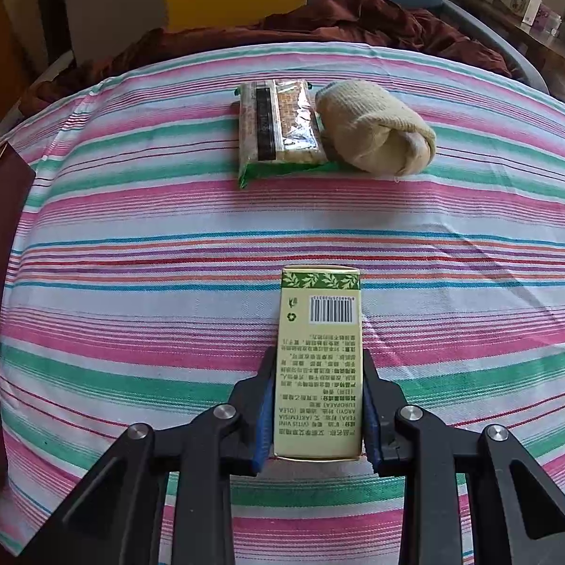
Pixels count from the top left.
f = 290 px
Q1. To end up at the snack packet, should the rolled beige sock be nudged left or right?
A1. Left

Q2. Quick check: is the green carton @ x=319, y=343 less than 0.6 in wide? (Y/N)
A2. N

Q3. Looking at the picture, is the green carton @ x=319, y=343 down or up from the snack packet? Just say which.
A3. Down

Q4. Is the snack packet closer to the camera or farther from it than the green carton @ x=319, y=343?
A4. Farther

